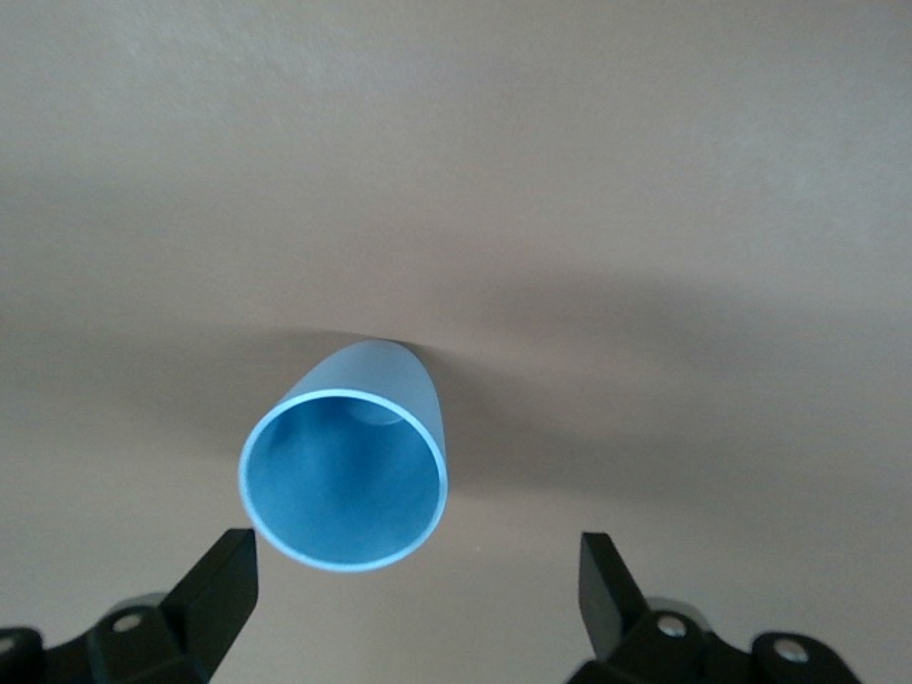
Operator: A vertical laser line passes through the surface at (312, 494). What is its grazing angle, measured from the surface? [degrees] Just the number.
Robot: 7
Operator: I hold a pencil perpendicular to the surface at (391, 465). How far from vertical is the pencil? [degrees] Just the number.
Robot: 82
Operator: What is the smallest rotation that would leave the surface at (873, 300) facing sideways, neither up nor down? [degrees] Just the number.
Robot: 90
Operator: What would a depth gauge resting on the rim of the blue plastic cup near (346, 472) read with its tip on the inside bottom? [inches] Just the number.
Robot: 4
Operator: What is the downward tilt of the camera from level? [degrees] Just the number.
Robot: 73
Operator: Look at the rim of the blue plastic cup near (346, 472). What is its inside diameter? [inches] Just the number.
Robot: 3
